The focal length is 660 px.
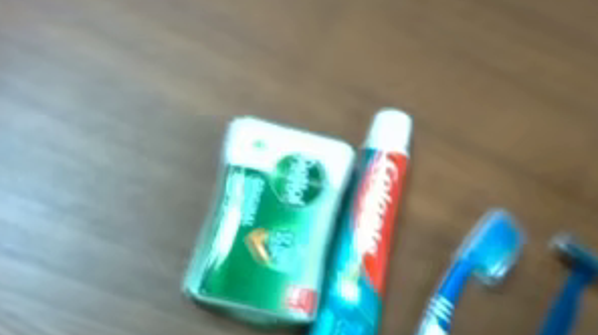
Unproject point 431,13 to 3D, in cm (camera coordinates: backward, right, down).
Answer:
(-38.1, 7.8, -9.0)

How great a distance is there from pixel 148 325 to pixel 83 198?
0.220ft

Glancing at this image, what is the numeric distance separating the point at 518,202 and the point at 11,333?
0.250m

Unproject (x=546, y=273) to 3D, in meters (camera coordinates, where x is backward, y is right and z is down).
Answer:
(-0.330, 0.131, 0.056)

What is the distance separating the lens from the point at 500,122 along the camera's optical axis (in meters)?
0.360

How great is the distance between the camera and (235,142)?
314 millimetres

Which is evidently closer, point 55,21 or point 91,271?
point 91,271

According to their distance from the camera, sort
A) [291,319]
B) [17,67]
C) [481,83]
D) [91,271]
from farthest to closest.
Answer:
[481,83] → [17,67] → [91,271] → [291,319]

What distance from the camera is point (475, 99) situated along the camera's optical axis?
36.3 centimetres

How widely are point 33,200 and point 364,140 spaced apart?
15.9cm

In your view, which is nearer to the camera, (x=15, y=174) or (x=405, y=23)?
(x=15, y=174)

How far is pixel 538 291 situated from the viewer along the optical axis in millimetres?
326

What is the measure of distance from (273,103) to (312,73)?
2.8 centimetres

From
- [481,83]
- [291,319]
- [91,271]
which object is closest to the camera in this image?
[291,319]

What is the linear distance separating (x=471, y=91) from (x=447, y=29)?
0.041 meters

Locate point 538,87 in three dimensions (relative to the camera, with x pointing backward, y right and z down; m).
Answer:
(-0.371, 0.140, -0.047)

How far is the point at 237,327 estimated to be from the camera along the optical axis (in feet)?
1.010

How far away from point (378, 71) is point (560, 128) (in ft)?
0.360

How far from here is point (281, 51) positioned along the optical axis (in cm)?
36.2

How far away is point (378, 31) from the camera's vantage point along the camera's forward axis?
0.373 metres

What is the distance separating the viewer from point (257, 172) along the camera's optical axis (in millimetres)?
306

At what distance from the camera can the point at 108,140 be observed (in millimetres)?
336
